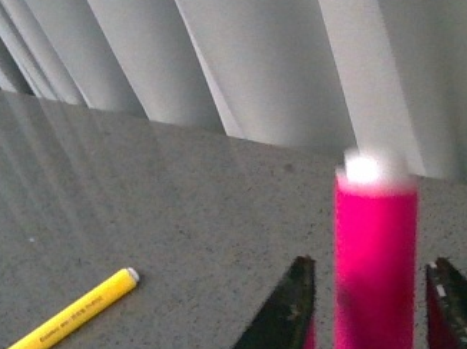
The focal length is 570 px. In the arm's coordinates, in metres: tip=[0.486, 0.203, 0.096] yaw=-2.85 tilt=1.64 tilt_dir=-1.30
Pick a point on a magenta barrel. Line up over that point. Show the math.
Magenta barrel: pixel (373, 338)
Where the gripper would land: (355, 273)
Offset right in the picture: about 0.001 m
Offset up in the picture: about -0.009 m
Picture right, in the arm's axes = (cos(yaw), sin(yaw)) = (cos(-2.85), sin(-2.85)) = (-0.958, -0.287)
Picture up, in the arm's axes = (-sin(yaw), cos(yaw)) = (0.287, -0.958)
Move = offset right * picture right + offset up * picture up = 0.001 * (-0.958, -0.287) + (-0.009) * (0.287, -0.958) = (-0.004, 0.008) m
New position = tip + move = (0.486, 0.203) + (-0.004, 0.008) = (0.482, 0.211) m
Distance to move = sqrt((-0.004)^2 + 0.008^2) = 0.009 m
Lined up to begin with (within 0.02 m)? 0.009 < 0.02, so yes
